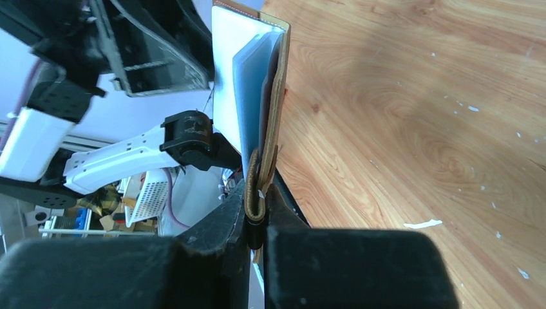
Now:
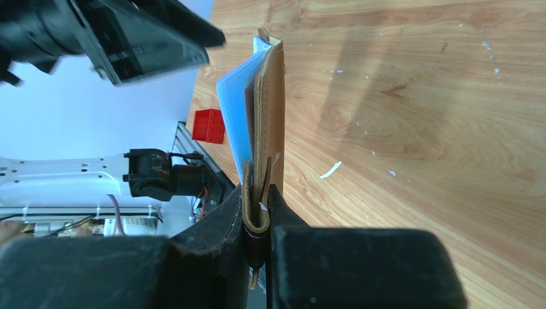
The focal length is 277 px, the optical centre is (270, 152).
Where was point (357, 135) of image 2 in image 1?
[478, 202]
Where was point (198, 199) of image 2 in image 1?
[232, 172]
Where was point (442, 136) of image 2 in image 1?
out of view
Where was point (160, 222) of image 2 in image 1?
[183, 172]
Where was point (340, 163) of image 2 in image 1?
[440, 222]
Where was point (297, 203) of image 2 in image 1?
hidden
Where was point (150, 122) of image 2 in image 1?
hidden
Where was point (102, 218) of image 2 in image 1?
hidden
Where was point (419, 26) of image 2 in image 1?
out of view
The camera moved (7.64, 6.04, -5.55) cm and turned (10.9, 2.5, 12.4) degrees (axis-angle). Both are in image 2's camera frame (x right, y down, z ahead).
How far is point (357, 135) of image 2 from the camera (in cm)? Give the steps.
Match in image 1: (478, 202)
Lens distortion: small
With the camera's turn undone = (478, 202) rotated by (-10.9, -2.5, -12.4) degrees = (478, 210)
Parallax in x = 478 - 357 = 121 px
Pixels from centre = 478 - 270 = 208 px
Depth = (focal length × move right - pixels from centre × move ahead) / parallax = (277 × 7.64 - 208 × (-5.55)) / 121 = (2116.28 - (-1154.4)) / 121 = 3270.68 / 121 = 27.0 cm
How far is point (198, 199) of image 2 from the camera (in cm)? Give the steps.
Match in image 1: (232, 172)
Lens distortion: small
With the camera's turn undone = (232, 172) rotated by (-10.9, -2.5, -12.4) degrees = (229, 236)
Parallax in y = 236 - 199 = 37 px
Pixels from centre = 236 - 152 = 84 px
Depth = (focal length × move down - pixels from centre × move ahead) / parallax = (277 × 6.04 - 84 × (-5.55)) / 37 = (1673.08 - (-466.2)) / 37 = 2139.28 / 37 = 57.8 cm
